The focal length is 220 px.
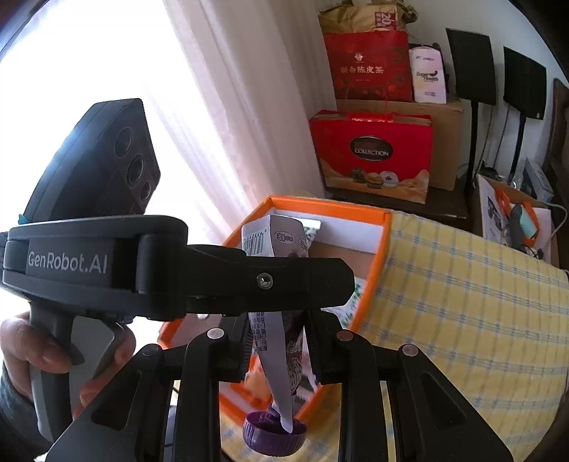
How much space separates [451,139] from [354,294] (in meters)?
0.537

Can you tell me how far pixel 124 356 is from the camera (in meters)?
0.079

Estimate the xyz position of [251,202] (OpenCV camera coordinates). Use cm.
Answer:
(-5.3, -6.3, 40.8)

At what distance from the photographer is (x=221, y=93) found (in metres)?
0.267

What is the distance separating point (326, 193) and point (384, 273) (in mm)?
472

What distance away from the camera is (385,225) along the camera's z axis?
20.9cm

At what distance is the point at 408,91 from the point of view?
0.415 m

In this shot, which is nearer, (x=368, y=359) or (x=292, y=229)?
(x=368, y=359)

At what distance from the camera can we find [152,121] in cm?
27.6

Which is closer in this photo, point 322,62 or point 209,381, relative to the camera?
point 209,381

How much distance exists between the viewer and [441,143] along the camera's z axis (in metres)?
0.440

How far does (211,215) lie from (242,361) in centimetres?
42.9

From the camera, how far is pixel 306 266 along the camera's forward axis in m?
0.076

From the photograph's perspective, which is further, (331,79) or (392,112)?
(331,79)

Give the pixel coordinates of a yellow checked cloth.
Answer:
(462, 302)

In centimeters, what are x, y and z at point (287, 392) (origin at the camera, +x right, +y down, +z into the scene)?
(0.4, 7.2, 8.1)

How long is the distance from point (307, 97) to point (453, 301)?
0.593m

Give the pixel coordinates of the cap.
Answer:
[275,435]

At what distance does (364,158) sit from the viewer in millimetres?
538
